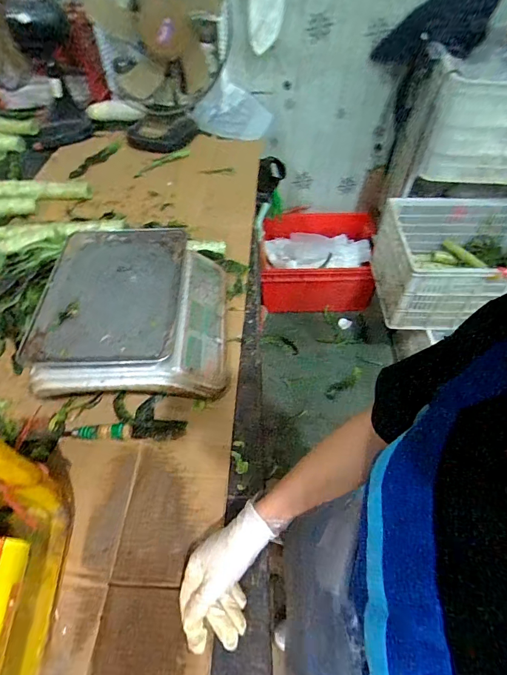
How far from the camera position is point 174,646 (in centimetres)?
46.5

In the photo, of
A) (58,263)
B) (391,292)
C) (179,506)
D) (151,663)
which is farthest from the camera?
(391,292)

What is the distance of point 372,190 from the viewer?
4.638 ft

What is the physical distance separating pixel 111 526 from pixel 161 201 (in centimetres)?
77.5

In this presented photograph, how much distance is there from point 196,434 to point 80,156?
2.786 feet

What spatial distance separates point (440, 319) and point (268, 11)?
35.99 inches

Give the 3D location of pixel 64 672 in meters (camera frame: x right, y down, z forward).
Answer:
(-0.222, 0.395, 0.444)

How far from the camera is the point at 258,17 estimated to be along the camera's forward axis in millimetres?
839

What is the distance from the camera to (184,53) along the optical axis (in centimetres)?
92.5

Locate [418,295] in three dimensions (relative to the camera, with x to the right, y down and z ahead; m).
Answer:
(0.487, -0.123, 1.113)

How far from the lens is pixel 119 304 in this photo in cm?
65.6

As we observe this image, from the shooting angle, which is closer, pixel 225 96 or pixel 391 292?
pixel 225 96

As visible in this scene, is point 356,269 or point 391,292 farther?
point 356,269

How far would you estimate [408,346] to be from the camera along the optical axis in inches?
54.61

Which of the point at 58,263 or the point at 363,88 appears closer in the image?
the point at 58,263

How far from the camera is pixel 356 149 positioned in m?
1.267

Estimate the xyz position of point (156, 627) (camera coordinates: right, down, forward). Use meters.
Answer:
(-0.123, 0.368, 0.478)

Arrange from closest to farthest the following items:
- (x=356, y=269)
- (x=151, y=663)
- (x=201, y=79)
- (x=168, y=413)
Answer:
1. (x=151, y=663)
2. (x=168, y=413)
3. (x=201, y=79)
4. (x=356, y=269)

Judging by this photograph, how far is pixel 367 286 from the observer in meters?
1.426

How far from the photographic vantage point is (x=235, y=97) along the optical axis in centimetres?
109.0

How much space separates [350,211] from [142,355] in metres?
1.215

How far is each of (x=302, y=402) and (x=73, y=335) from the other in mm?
1030

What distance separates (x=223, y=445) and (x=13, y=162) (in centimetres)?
100.9
